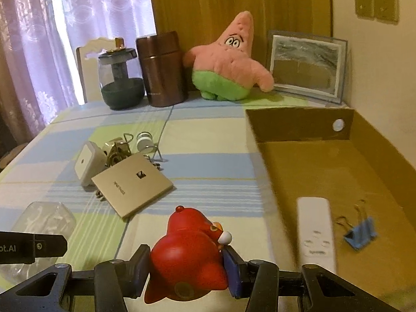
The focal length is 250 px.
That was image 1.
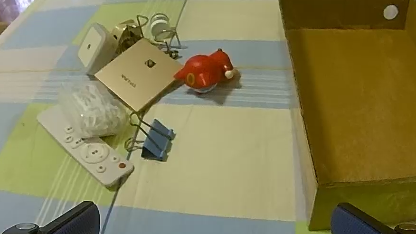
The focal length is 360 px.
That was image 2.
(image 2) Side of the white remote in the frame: left.
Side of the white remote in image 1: right.
